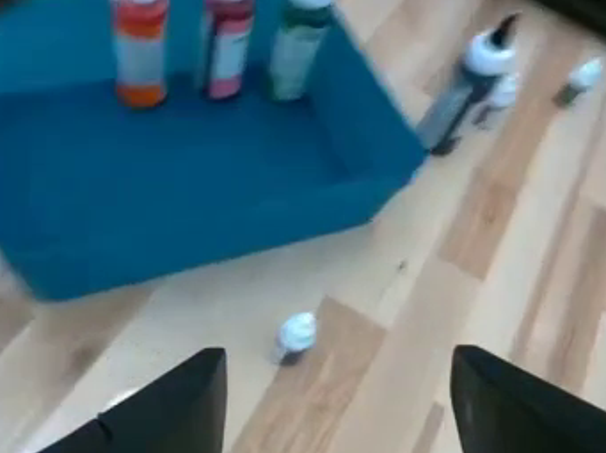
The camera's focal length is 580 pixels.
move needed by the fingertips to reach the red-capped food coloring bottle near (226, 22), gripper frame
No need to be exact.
Left 5 centimeters, up 8 centimeters, forward 31 centimeters
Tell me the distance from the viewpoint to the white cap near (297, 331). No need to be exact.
Around 31 centimeters
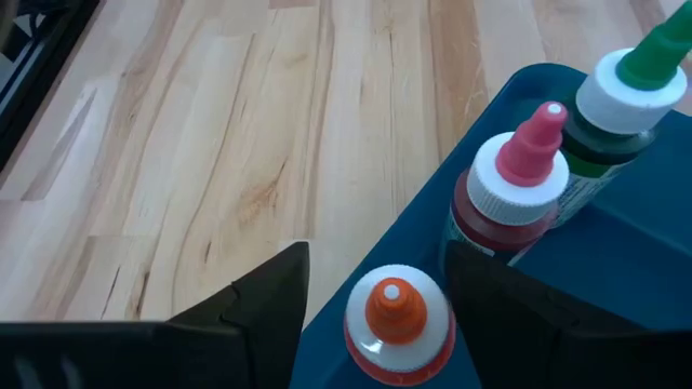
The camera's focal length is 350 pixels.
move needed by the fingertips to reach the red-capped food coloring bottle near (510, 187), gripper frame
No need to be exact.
Right 4 centimeters, up 2 centimeters, back 0 centimeters
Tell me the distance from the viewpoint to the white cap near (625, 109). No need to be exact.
Around 11 centimeters
